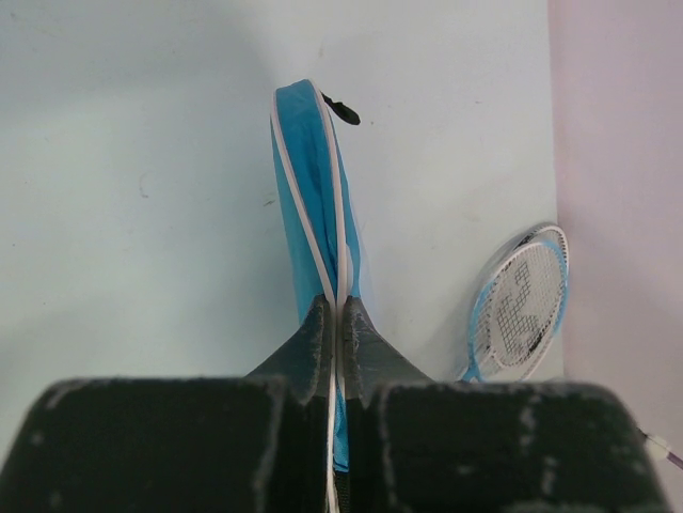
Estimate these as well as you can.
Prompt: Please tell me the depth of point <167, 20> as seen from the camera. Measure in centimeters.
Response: 26.3 cm.

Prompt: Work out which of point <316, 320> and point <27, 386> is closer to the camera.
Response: Point <316, 320>.

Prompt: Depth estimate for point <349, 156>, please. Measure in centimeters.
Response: 37.2 cm.

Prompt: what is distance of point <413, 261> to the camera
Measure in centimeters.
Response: 45.0 cm.

